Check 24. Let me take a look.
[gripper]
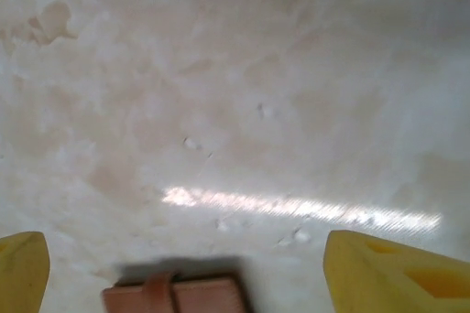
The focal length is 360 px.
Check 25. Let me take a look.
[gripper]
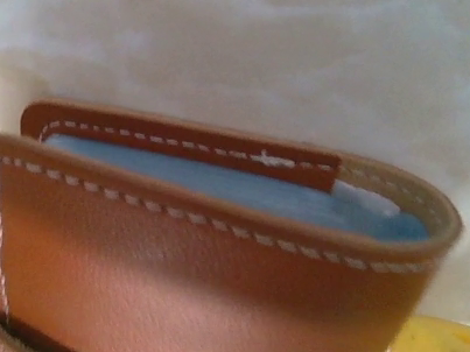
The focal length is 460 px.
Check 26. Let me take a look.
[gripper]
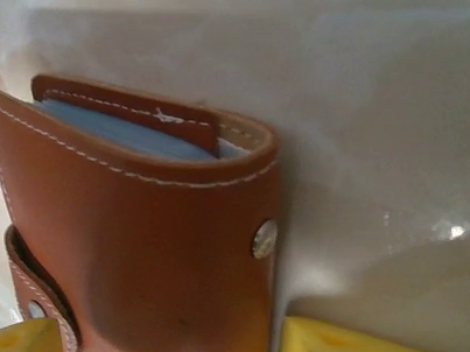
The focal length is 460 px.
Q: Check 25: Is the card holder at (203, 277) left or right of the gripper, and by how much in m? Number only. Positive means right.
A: 0.004
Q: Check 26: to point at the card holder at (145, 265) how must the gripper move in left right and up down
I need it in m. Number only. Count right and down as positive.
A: -0.005, -0.023
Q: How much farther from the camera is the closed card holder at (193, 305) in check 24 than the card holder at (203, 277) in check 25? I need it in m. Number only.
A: 0.161
